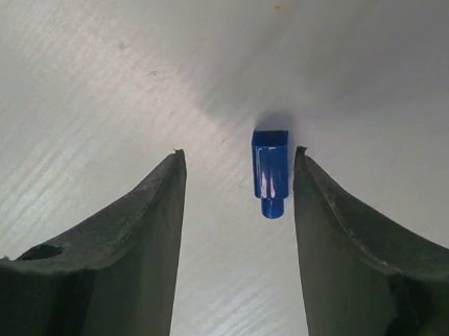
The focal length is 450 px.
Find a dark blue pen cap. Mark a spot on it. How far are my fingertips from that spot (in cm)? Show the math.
Where the fingertips would meet: pixel (239, 161), depth ≈ 14.9 cm
Dark blue pen cap: pixel (268, 140), depth ≈ 16.3 cm
Forward = object depth − fingertip depth = 16.3 − 14.9 = 1.4 cm
Right of the fingertips ≈ 1.1 cm
Down from the fingertips ≈ -0.6 cm
Straight-line distance = √(forward² + right² + down²) = √(1.4² + 1.1² + (-0.6)²) = 1.9 cm
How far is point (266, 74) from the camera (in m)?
0.158
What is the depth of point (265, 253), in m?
0.195
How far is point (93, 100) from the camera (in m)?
0.170
